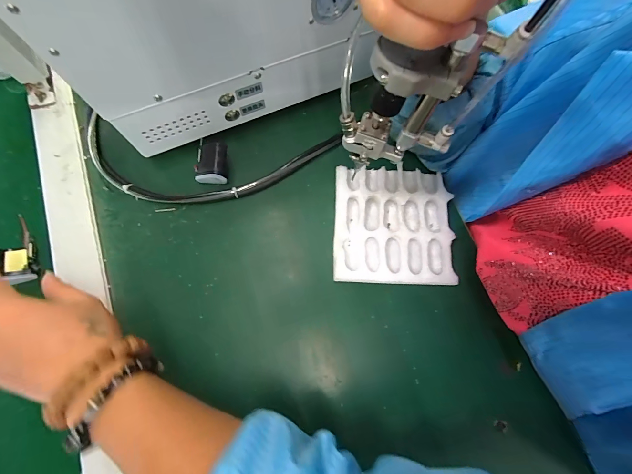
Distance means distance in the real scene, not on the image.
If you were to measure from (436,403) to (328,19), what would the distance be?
0.404 metres

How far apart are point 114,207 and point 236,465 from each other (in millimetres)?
297

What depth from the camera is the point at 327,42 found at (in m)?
0.299

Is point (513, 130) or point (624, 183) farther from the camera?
point (513, 130)

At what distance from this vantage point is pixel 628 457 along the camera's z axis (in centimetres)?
19.5

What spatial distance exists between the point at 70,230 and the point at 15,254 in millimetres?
69

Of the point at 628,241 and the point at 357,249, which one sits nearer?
the point at 628,241

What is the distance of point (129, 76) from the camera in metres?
0.243

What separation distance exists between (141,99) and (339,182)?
8.21 inches

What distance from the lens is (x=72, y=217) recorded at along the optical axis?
1.082ft

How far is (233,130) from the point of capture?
1.170 ft

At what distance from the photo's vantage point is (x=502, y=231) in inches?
12.64

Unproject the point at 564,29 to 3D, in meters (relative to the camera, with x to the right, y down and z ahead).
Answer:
(0.188, -0.158, 0.223)

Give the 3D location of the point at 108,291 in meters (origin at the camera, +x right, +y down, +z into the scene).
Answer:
(-0.221, 0.057, 0.310)

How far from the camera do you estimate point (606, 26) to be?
0.667 ft

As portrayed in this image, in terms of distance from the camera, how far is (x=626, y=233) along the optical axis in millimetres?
189

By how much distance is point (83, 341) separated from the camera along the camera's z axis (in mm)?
219

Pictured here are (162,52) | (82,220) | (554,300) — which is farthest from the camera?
(82,220)

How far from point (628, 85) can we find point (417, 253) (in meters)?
0.202

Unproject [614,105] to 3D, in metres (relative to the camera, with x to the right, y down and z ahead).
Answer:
(0.185, -0.082, 0.184)

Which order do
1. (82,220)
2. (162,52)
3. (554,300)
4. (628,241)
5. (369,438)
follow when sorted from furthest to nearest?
(82,220), (369,438), (162,52), (554,300), (628,241)

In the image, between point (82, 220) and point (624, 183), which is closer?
point (624, 183)

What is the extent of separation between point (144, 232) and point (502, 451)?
0.422 metres
